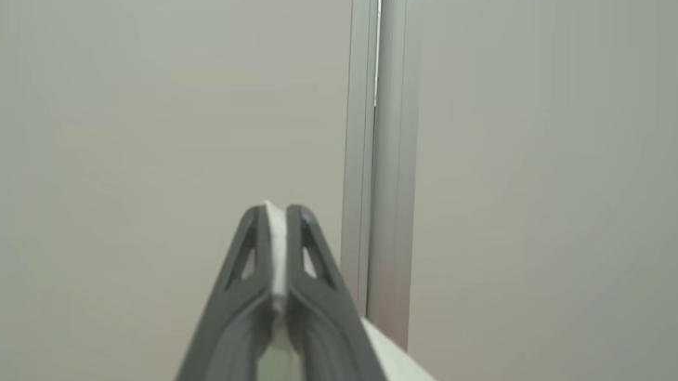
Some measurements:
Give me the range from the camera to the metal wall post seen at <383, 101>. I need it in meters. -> 0.418m
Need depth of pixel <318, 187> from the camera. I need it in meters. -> 0.382m
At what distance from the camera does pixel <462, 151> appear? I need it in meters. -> 0.440m
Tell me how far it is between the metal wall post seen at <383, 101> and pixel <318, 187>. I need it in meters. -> 0.102m
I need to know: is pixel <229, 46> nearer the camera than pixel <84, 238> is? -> no
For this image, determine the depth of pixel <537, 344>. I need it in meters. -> 0.459m
